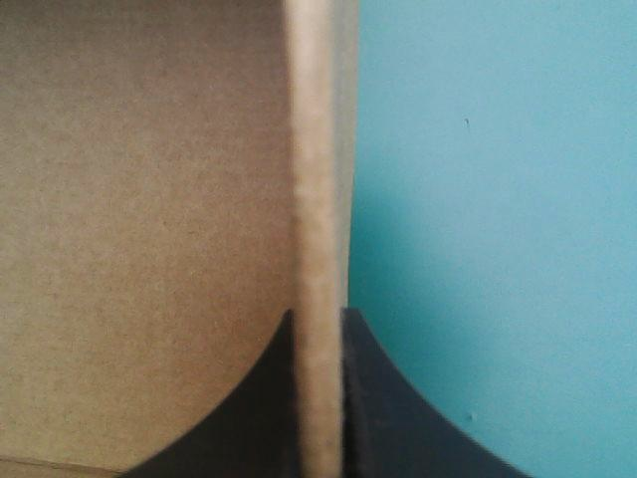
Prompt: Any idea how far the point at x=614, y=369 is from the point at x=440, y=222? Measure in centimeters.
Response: about 11.8 cm

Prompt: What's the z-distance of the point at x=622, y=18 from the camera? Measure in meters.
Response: about 0.290 m

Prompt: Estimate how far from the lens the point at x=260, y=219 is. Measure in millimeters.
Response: about 146 mm

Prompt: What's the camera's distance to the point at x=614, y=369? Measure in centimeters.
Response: about 26.1 cm

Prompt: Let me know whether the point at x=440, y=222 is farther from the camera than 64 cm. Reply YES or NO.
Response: NO

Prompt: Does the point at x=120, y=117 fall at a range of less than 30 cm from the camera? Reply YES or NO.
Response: YES

